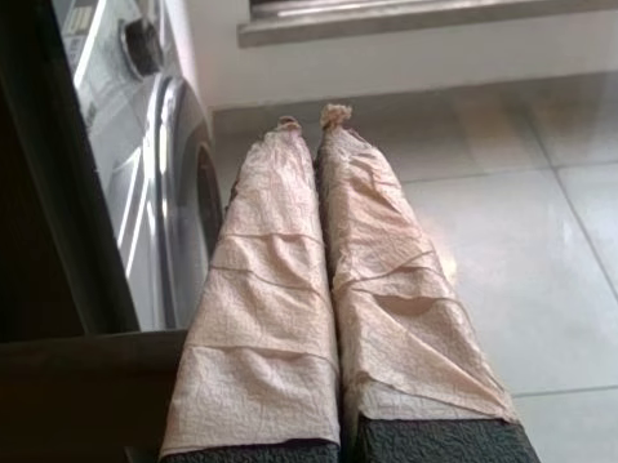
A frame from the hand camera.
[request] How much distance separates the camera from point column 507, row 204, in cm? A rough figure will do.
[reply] 179 centimetres
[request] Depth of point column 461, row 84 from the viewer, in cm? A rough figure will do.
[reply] 194 centimetres
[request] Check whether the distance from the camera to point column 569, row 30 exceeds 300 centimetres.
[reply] no
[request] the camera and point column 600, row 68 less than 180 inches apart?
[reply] yes
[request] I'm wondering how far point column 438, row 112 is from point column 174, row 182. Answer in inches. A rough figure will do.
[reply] 49 inches
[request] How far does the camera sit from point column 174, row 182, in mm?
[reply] 853 millimetres
